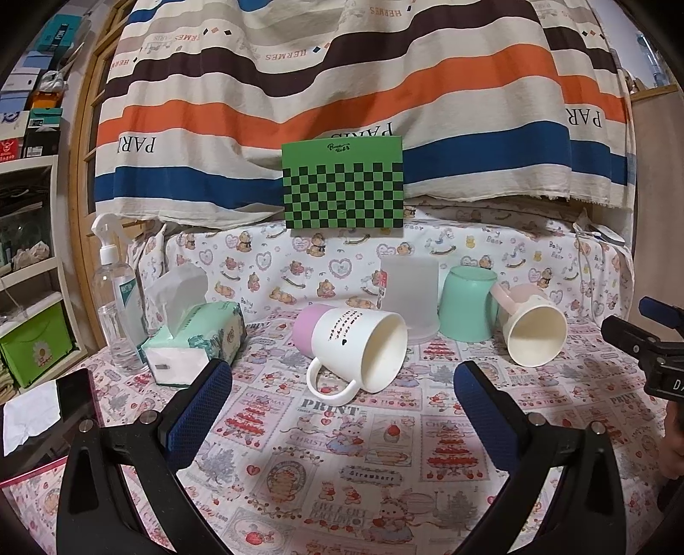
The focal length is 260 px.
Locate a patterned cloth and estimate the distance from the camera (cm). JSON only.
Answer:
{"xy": [343, 462], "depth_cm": 16.5}

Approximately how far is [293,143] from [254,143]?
12.6cm

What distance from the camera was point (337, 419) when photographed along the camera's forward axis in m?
0.211

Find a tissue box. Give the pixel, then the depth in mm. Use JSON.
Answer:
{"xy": [195, 342], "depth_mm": 238}

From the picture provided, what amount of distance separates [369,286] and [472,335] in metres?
0.172

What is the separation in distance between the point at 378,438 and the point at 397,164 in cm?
32.5

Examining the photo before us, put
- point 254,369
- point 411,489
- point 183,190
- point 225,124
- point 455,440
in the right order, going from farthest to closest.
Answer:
point 183,190, point 225,124, point 254,369, point 455,440, point 411,489

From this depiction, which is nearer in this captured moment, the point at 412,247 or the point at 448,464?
the point at 448,464

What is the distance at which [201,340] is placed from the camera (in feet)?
0.782

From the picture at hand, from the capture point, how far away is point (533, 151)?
0.867 ft

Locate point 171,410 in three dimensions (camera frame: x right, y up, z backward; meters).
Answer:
(-0.056, -0.041, -0.066)

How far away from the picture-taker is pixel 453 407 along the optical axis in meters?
0.212

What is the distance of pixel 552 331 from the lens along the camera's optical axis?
0.803 feet

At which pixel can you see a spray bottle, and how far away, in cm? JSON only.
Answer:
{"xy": [116, 294], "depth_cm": 24.1}

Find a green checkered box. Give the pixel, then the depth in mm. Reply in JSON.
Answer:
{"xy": [343, 186], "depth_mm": 350}

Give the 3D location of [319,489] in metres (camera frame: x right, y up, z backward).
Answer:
(-0.015, -0.142, -0.141)

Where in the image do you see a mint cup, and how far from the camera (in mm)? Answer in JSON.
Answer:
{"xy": [469, 302], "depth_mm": 316}

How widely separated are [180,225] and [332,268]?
32.2 centimetres

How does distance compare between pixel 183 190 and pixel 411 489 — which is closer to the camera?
pixel 411 489

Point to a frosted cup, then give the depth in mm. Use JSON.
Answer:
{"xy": [411, 294], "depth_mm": 340}

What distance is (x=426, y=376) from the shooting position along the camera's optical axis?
26.5cm

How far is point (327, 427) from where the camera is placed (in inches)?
7.96

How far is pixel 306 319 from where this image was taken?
284 mm
